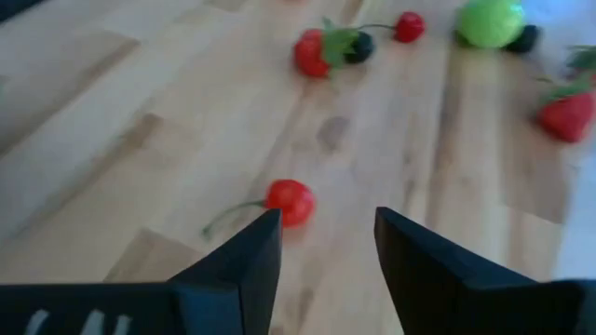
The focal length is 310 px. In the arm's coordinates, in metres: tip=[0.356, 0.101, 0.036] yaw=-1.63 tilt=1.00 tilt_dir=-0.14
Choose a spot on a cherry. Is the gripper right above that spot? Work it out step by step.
Cherry: at (290, 202)
Going straight down, the gripper lands at: (314, 263)
Gap right in the picture ≈ -0.013 m
Gap up in the picture ≈ 0.021 m
Picture right, in the arm's axes = (cos(yaw), sin(yaw)) = (cos(-1.63), sin(-1.63)) = (-0.059, -0.998)
Picture up, in the arm's axes = (-sin(yaw), cos(yaw)) = (0.998, -0.059)
Move = gap right × picture right + gap up × picture up = -0.013 × (-0.059, -0.998) + 0.021 × (0.998, -0.059) = (0.022, 0.012) m
Goal = tip + move = (0.356, 0.101) + (0.022, 0.012) = (0.378, 0.113) m
Distance to move = √(0.022² + 0.012²) = 0.025 m
Lined up (within 0.02 m)? 0.025 ≥ 0.02, so no
